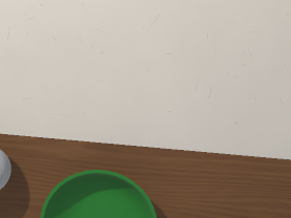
[request] So how far away from us is the surface at column 174, row 164 in this picture?
[reply] It's roughly 38.7 centimetres from the lens.
[request] Tell me the distance from the camera to the surface at column 166, row 28.
[reply] That's 37.2 centimetres.
[request] Please report the distance between the lens and the surface at column 48, row 32.
[reply] The surface at column 48, row 32 sits about 38.6 centimetres away.
